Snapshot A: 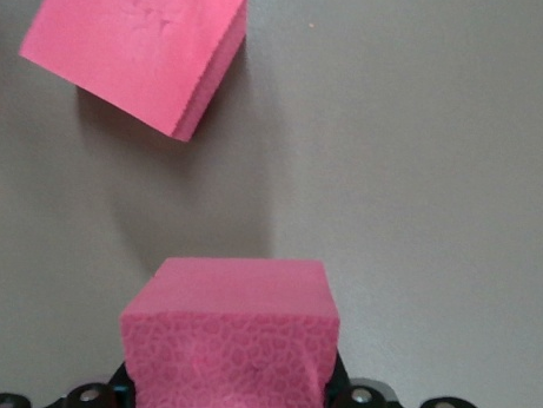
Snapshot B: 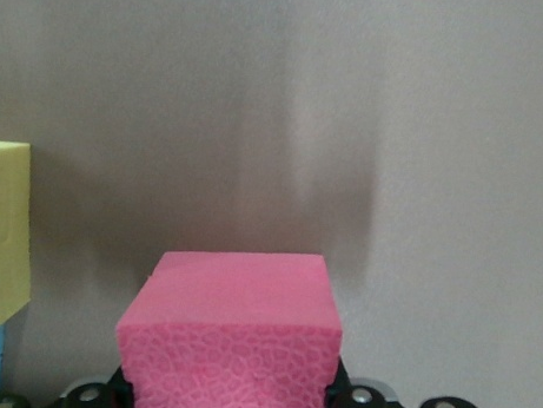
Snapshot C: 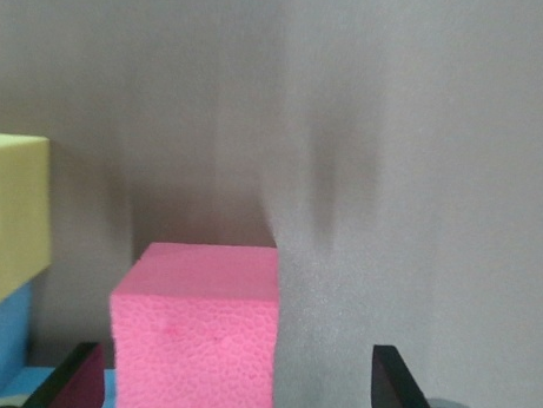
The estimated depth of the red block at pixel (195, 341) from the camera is 0.145 m.
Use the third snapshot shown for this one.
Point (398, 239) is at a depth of 0.214 m.
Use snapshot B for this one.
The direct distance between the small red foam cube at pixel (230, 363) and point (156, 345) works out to 0.020 m.
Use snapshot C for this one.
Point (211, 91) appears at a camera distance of 0.199 m.
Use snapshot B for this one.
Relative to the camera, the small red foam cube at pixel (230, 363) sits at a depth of 0.120 m.
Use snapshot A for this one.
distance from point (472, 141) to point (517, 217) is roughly 0.049 m
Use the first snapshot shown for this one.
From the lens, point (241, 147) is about 0.227 m away.
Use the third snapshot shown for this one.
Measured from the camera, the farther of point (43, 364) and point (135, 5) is point (43, 364).
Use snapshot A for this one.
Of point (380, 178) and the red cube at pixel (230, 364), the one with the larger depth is point (380, 178).
